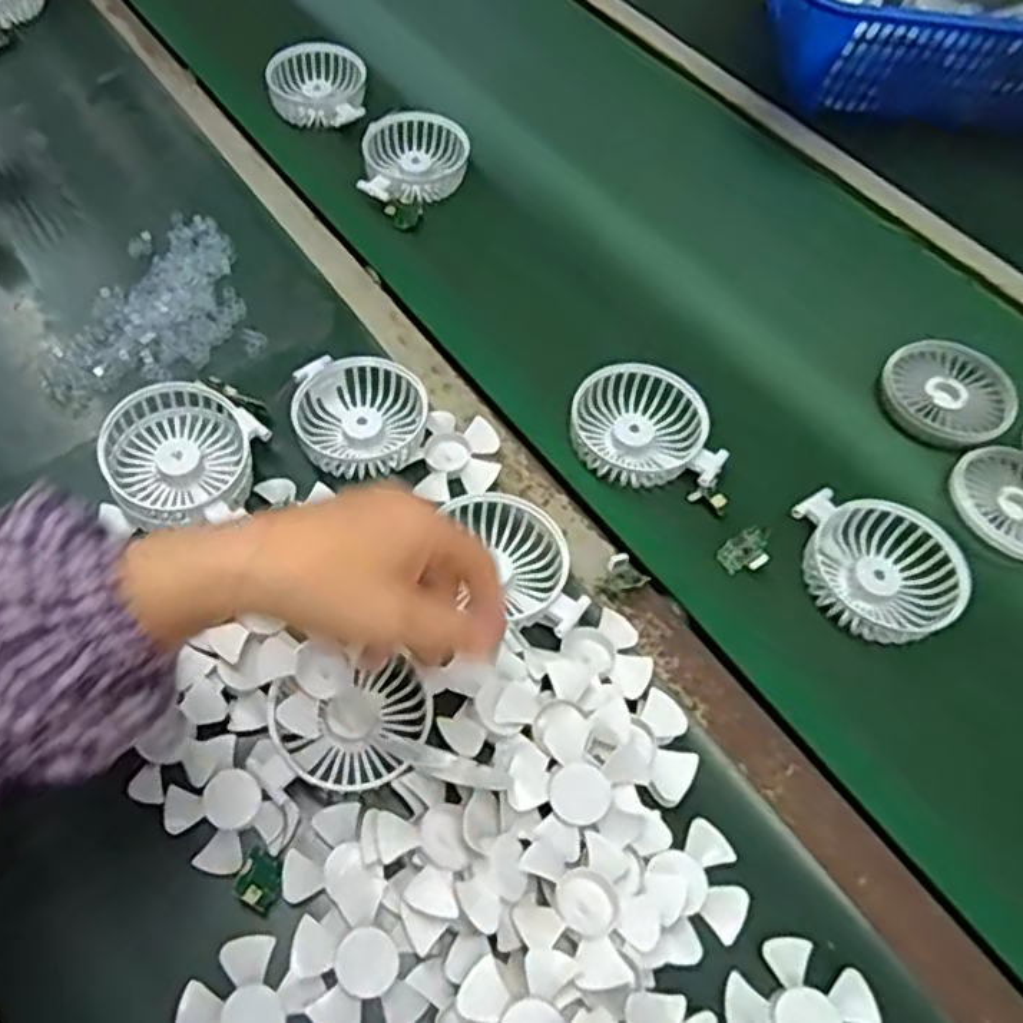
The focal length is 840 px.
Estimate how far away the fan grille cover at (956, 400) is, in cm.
60.3
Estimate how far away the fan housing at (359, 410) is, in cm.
56.7
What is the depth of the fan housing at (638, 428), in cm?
57.6
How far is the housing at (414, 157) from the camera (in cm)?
72.8
